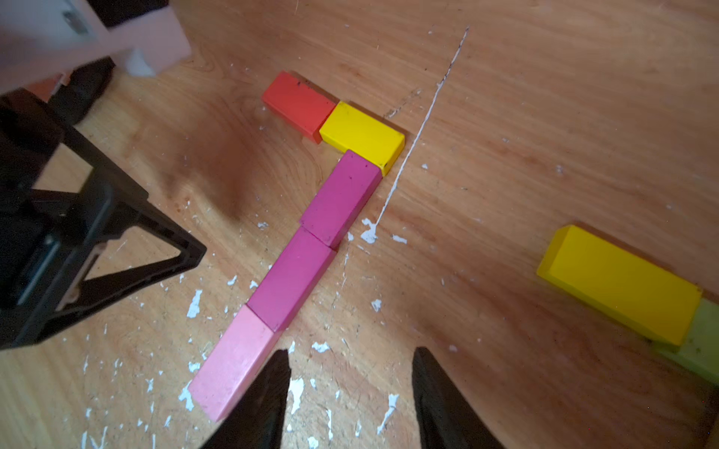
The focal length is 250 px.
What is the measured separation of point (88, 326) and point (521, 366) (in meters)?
0.324

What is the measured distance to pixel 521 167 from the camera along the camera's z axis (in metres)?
0.169

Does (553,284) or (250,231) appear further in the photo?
(250,231)

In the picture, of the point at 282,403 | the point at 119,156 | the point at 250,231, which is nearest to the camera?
the point at 282,403

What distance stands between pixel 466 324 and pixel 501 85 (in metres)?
0.162

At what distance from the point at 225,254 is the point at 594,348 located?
24.5 cm

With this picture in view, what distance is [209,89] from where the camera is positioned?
0.821 ft

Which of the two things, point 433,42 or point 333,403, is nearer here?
point 333,403

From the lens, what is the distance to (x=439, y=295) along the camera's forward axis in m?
0.161

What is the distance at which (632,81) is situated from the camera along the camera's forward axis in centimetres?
16.9

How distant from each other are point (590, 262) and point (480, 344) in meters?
0.072

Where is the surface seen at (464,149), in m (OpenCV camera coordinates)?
(0.080, -0.048, 0.180)

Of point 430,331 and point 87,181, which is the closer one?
point 87,181

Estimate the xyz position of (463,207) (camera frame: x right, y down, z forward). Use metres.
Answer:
(0.075, -0.008, 0.170)

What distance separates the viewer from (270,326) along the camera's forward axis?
0.165 meters

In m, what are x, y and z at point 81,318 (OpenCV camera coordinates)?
(-0.134, 0.045, 0.124)

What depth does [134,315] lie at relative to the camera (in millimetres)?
204

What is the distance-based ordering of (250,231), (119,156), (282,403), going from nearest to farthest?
1. (282,403)
2. (250,231)
3. (119,156)

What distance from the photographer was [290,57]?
23.8 cm

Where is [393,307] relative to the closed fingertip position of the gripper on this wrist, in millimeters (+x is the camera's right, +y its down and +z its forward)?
(26, 3, 70)

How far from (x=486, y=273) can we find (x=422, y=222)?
4.9 cm

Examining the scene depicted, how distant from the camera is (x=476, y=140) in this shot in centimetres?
18.0

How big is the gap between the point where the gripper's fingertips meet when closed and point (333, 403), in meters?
0.086

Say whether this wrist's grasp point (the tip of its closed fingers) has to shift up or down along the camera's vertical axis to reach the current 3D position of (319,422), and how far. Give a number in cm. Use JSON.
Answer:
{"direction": "down", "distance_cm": 6.7}

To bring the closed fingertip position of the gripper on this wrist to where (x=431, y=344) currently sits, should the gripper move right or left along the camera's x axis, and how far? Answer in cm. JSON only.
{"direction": "right", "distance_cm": 4.8}

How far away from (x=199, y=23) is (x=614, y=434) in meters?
0.456

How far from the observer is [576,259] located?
138 millimetres
